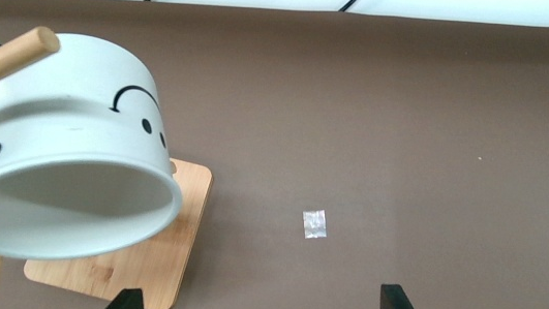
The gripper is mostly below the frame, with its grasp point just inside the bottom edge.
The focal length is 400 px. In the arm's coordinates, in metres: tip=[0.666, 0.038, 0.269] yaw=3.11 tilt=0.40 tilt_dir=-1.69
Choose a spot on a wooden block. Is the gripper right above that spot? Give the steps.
Wooden block: pixel (152, 266)
Going straight down, the gripper lands at: (272, 281)
Offset right in the picture ≈ -0.128 m
Offset up in the picture ≈ 0.017 m
Picture right, in the arm's axes = (cos(yaw), sin(yaw)) = (cos(3.11), sin(3.11)) = (-1.000, 0.032)
Picture up, in the arm's axes = (-sin(yaw), cos(yaw)) = (-0.032, -1.000)
Move = offset right × picture right + offset up × picture up = -0.128 × (-1.000, 0.032) + 0.017 × (-0.032, -1.000) = (0.127, -0.021) m
Target = tip + move = (0.666, 0.038) + (0.127, -0.021) = (0.793, 0.017) m
Distance to move = √(0.127² + (-0.021)²) = 0.129 m
Lined up (within 0.02 m)? 0.129 ≥ 0.02, so no
